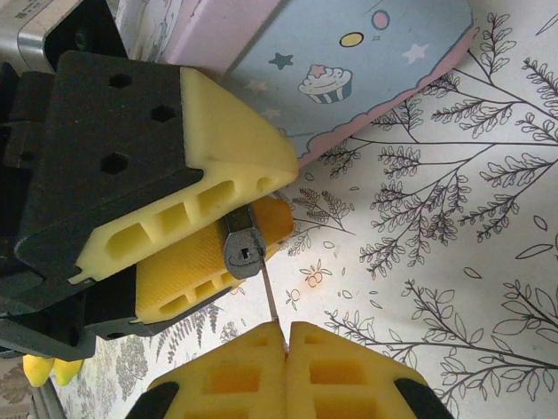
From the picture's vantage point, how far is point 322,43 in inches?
3.81

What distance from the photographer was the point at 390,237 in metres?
0.133

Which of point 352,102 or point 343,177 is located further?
point 343,177

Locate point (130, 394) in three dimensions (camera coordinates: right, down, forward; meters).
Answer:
(-0.125, 0.156, 0.290)

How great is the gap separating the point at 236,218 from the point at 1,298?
2.16 inches

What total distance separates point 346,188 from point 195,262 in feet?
0.247

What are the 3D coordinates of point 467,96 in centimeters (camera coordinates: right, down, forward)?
(6.6, -4.0, 12.0)

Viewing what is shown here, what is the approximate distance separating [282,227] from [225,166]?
0.170 ft

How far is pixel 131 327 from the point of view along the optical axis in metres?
0.114

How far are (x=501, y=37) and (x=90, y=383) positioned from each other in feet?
1.507

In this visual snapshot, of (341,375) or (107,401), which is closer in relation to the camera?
(341,375)

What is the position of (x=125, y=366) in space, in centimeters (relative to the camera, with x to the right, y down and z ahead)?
(-13.8, 14.1, 31.0)

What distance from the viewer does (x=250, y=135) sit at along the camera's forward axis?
0.305 ft

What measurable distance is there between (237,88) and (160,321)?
8.3 centimetres

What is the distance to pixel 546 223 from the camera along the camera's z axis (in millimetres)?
96

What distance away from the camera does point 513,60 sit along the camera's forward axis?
11.1 centimetres

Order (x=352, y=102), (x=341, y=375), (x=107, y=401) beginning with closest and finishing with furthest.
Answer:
(x=341, y=375), (x=352, y=102), (x=107, y=401)

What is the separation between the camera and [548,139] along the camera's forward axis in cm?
10.0

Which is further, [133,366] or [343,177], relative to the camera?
[133,366]

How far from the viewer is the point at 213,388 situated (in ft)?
0.231

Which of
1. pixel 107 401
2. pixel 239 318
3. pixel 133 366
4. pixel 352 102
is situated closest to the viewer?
pixel 352 102

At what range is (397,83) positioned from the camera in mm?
112

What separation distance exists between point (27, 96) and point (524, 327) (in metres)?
0.151
